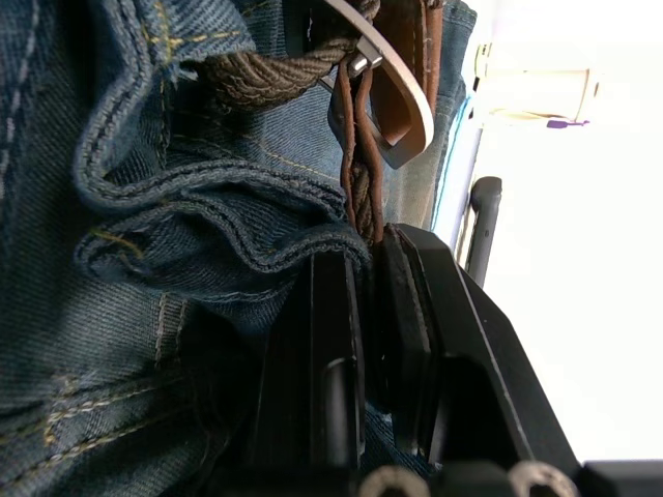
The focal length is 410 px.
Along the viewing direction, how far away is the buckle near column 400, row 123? 97 mm
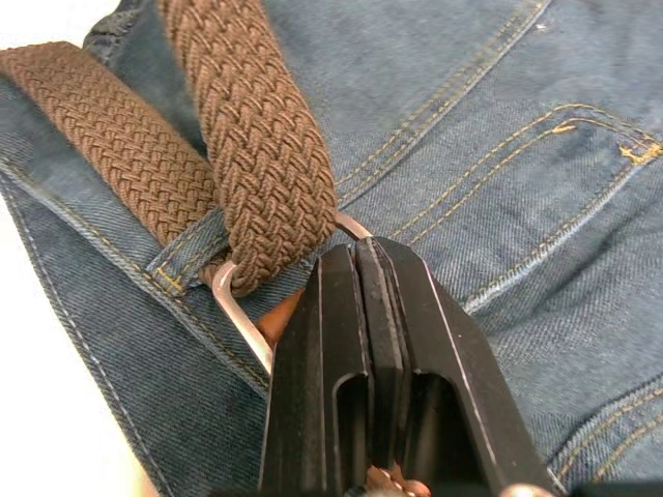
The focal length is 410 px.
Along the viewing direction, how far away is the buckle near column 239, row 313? 91 mm
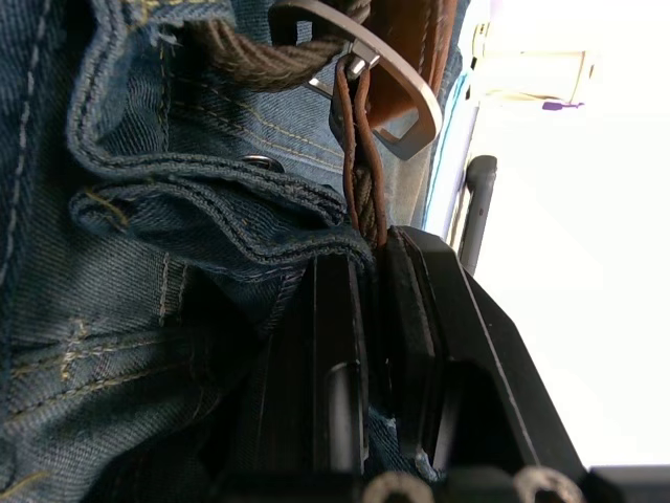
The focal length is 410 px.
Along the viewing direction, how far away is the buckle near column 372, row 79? 91 mm
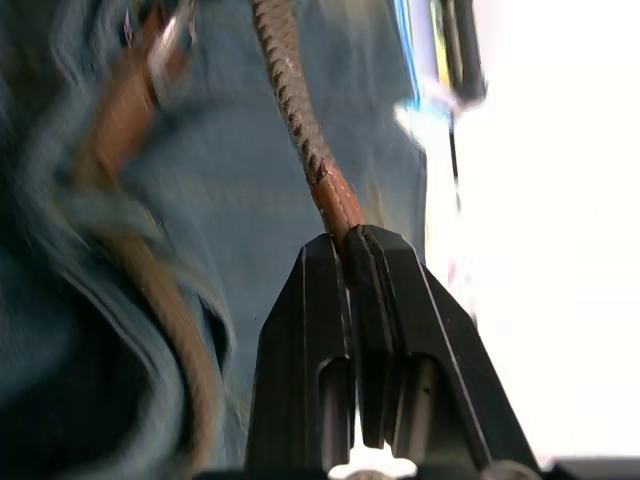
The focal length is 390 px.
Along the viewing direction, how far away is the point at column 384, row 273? 72 mm
